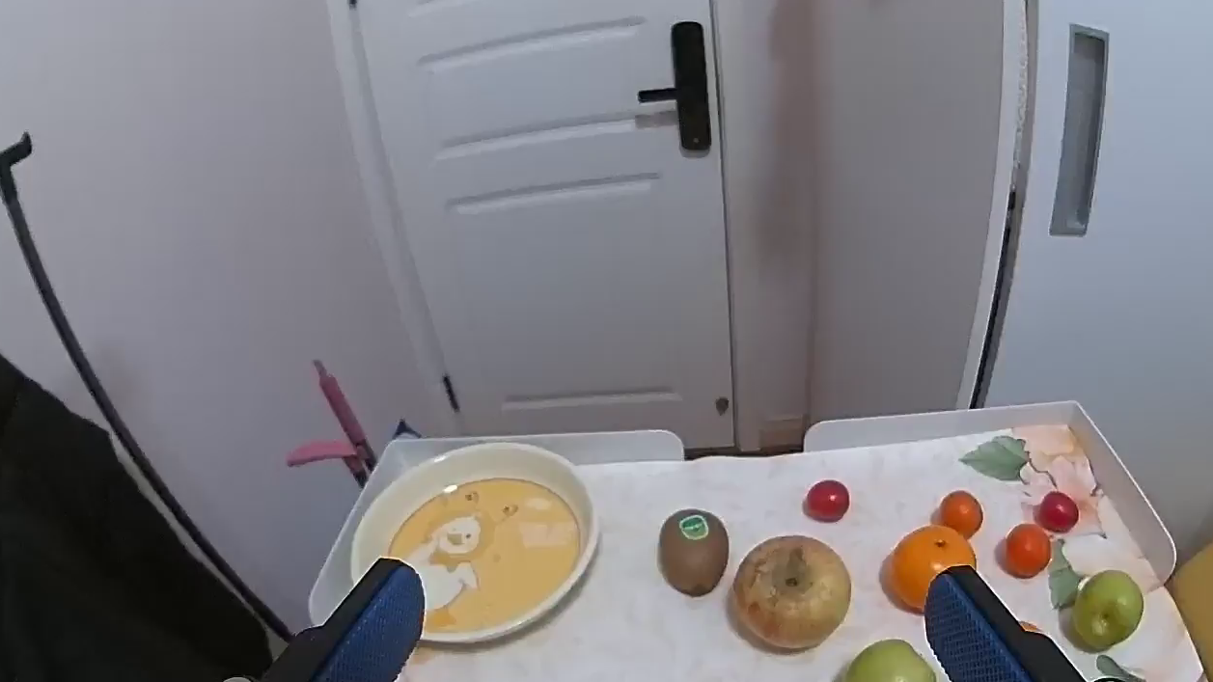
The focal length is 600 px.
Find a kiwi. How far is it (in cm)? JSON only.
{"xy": [694, 544], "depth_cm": 39.1}
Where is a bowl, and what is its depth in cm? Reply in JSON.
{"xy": [490, 531], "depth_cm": 44.8}
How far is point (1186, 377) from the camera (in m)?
0.547
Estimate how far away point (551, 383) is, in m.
1.501
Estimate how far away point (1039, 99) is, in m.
0.381
